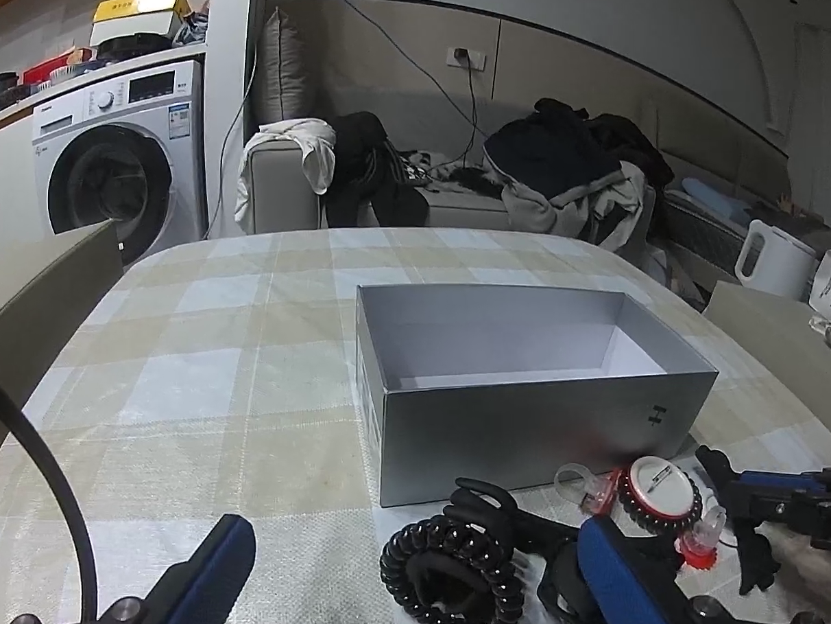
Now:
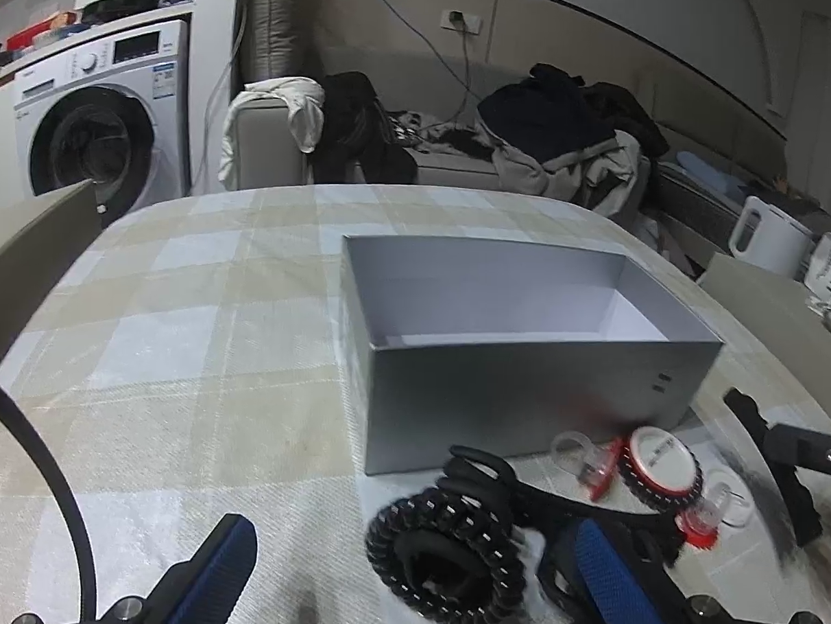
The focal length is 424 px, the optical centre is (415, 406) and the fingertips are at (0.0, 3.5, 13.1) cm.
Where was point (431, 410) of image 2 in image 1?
[439, 446]
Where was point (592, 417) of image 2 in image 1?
[593, 449]
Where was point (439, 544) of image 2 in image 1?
[445, 563]
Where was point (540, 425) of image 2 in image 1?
[544, 458]
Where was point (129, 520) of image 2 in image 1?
[160, 545]
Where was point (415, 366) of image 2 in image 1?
[425, 407]
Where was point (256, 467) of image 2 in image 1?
[280, 500]
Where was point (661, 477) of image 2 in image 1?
[659, 503]
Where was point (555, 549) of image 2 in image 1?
[555, 572]
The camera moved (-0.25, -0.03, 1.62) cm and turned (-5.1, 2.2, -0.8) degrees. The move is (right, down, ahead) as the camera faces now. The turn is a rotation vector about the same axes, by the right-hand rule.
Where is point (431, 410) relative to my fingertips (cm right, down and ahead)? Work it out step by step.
Match in image 1: (439, 446)
Lens distortion: small
Corrected for the turn = (439, 446) rotated by (5.1, -2.2, 0.8) degrees = (422, 408)
Parallax in x = 422 - 431 = -9 px, too small to triangulate
Depth: about 15.2 cm
Right of the camera = (x - centre x) * depth / focal length = (431 - 415) * 15.2 / 424 = 0.6 cm
Down from the camera = (y - centre y) * depth / focal length = (410 - 406) * 15.2 / 424 = 0.1 cm
Offset = (right, down, depth) - fingertips = (0.6, 0.1, 15.2) - (0.0, 3.5, 13.1) = (0.6, -3.4, 2.1) cm
Is that point where the fingertips would close? no
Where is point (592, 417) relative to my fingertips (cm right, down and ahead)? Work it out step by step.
Match in image 1: (593, 449)
Lens distortion: small
Corrected for the turn = (593, 449) rotated by (5.1, -2.2, 0.8) degrees = (573, 413)
Parallax in x = 573 - 592 = -19 px
Pixels from centre = 573 - 415 = 158 px
Depth = (focal length * move right - pixels from centre * move ahead) / parallax = (424 * (-0.25) - 158 * 1.62) / (-19) = (-106 - 255.96) / (-19) = -361.96 / (-19) = 19.1 cm
Right of the camera: about 8.5 cm
Down from the camera: about 0.5 cm
Offset = (right, down, depth) - fingertips = (8.5, 0.5, 19.1) - (0.0, 3.5, 13.1) = (8.5, -3.0, 6.0) cm
Is that point where the fingertips would close? no
